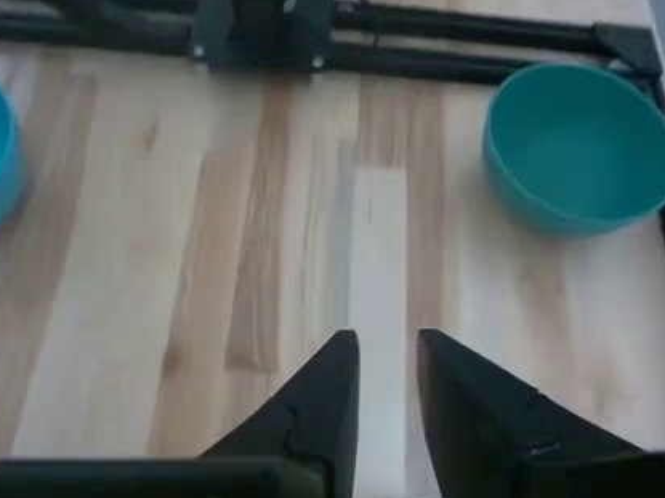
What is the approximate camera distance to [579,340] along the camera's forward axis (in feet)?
1.316

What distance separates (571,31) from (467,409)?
21.86 inches

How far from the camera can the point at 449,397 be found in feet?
0.269

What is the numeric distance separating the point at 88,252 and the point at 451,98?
0.346m

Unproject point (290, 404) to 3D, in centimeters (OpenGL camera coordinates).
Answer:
(-0.6, -2.1, -7.1)

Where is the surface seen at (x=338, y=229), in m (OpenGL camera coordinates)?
(0.005, 0.015, -0.427)

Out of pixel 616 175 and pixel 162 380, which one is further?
pixel 616 175

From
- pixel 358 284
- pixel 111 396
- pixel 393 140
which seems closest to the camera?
pixel 111 396

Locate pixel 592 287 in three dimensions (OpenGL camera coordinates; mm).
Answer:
(212, -32, -421)

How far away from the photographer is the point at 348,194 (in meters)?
0.442

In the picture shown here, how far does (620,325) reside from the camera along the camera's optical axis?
409mm

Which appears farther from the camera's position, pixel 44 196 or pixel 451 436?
pixel 44 196

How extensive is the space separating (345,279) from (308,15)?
0.247 metres

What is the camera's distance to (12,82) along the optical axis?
18.32 inches

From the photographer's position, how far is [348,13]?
0.507 meters

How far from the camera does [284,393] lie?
2.94 inches

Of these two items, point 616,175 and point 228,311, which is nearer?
point 228,311

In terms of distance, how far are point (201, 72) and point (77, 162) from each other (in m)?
0.138

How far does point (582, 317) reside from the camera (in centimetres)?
40.9

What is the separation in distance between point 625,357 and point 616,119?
7.71 inches

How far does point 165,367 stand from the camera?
370 mm

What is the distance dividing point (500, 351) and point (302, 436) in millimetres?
360

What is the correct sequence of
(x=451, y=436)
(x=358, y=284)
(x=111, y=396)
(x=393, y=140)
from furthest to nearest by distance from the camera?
(x=393, y=140) > (x=358, y=284) > (x=111, y=396) > (x=451, y=436)
